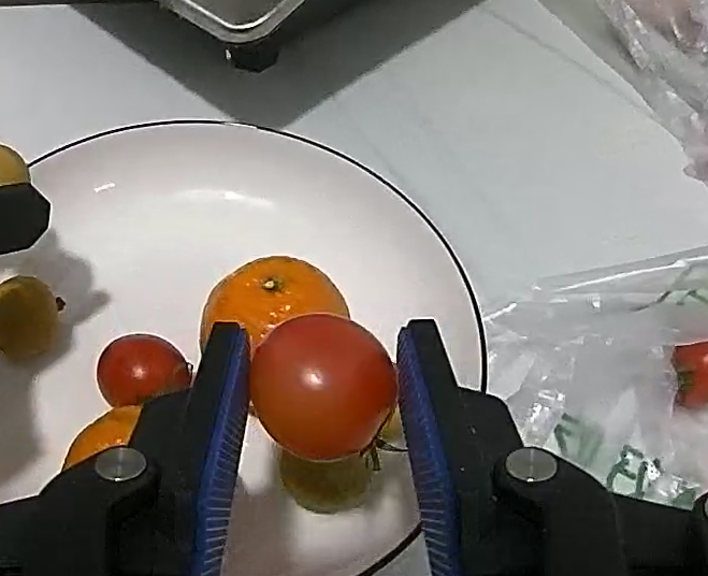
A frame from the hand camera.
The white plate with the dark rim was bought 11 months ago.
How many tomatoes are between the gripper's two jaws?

There is one tomato between the jaws.

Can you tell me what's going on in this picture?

A gripper with dark jaws and blue inner pads is around a red tomato above a white plate of small fruits, with clear plastic bags lying nearby.

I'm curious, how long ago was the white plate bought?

The white plate was bought 11 months ago.

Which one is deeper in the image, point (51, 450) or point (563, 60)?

Point (563, 60).

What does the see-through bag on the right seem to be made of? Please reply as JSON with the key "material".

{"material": "plastic"}

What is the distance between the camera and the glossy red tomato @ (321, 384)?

0.117 metres.

